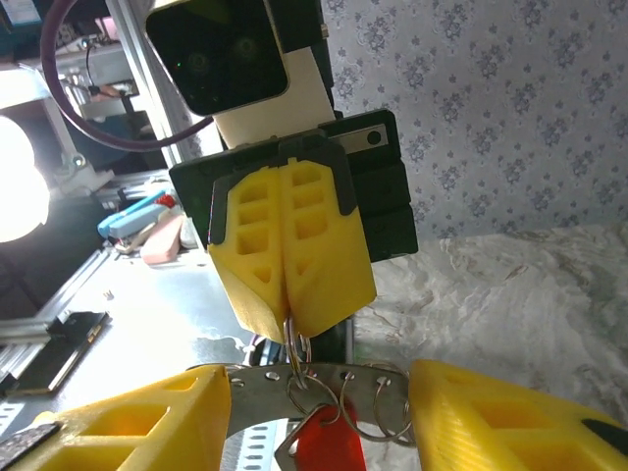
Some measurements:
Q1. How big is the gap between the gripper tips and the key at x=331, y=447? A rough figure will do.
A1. 0.04 m in a straight line.

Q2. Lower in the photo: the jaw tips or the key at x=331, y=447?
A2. In the photo, the key at x=331, y=447 appears lower than the jaw tips.

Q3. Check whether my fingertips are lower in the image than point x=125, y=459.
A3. No.

